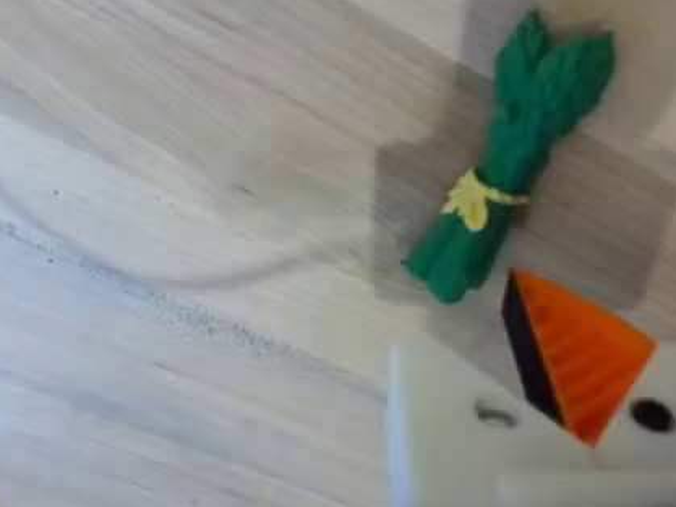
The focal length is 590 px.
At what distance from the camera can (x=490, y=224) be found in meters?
0.193

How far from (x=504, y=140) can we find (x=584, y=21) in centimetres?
4.3

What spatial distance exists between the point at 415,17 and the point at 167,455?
247 mm

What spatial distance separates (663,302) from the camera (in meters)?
0.228

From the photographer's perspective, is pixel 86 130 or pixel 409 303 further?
pixel 409 303

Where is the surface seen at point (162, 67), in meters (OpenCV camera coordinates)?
(-0.058, -0.062, 0.202)

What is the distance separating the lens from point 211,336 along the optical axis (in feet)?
0.865

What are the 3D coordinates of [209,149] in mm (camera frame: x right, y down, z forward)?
(-46, -37, 216)

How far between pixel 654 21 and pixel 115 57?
172 mm

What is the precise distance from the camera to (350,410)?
27.9cm

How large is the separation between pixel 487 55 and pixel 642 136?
0.060 meters

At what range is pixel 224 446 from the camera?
0.303 meters

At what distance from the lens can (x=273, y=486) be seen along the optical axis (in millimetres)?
316

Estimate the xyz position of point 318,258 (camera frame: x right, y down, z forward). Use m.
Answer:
(-0.007, 0.002, 0.235)

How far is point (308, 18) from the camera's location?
188 mm

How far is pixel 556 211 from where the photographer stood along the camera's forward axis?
0.698 feet

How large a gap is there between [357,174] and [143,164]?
0.079m

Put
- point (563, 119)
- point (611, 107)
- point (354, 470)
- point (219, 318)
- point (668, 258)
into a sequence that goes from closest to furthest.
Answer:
1. point (563, 119)
2. point (611, 107)
3. point (668, 258)
4. point (219, 318)
5. point (354, 470)

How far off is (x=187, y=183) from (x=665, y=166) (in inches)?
6.74

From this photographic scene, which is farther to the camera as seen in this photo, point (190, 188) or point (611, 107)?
point (190, 188)

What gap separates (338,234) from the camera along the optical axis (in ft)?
0.750

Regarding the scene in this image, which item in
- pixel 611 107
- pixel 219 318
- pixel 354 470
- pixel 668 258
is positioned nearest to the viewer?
pixel 611 107
